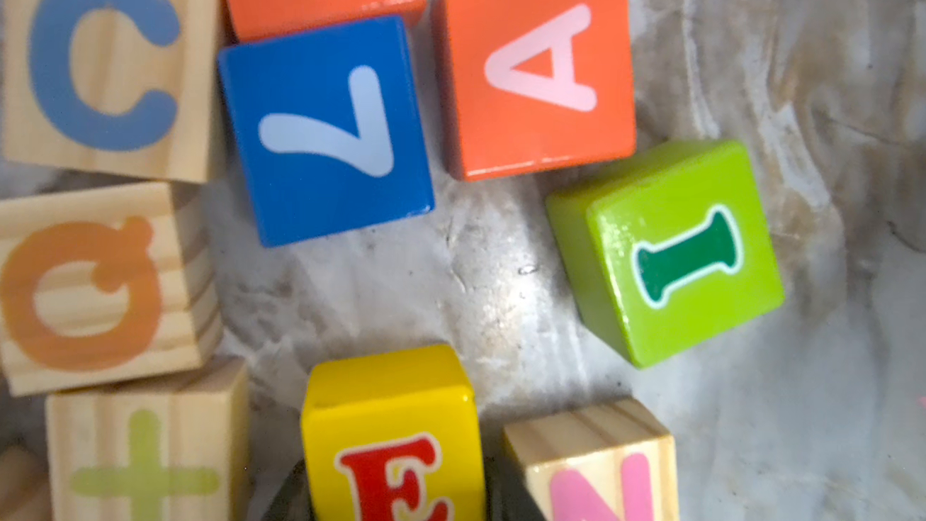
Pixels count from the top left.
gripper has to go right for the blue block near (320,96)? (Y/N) N
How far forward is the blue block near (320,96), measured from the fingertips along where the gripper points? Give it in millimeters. approximately 12 millimeters
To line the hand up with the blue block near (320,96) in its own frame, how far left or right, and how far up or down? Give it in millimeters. left: 14 millimeters; up: 69 millimeters
